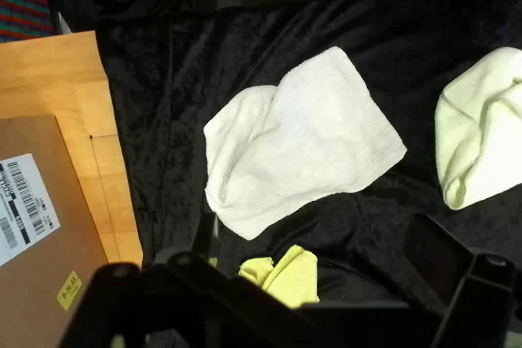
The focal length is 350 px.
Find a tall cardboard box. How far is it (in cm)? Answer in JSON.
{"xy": [8, 232], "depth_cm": 38.3}
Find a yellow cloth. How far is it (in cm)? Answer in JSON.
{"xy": [293, 284], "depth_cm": 51.1}
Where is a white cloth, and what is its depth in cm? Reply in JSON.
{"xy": [303, 145], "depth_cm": 45.5}
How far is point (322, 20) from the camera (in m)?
0.453
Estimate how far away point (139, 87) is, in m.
0.494
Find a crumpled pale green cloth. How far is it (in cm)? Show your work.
Location: (506, 125)
Opposite edges: (494, 51), (494, 195)
Size in the image = 195 - 51 = 144 px
Real size ~ 18.3 cm
Distance = focal length * real size / size in the image = 350 * 18.3 / 144 = 44.5 cm
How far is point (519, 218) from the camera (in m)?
0.489
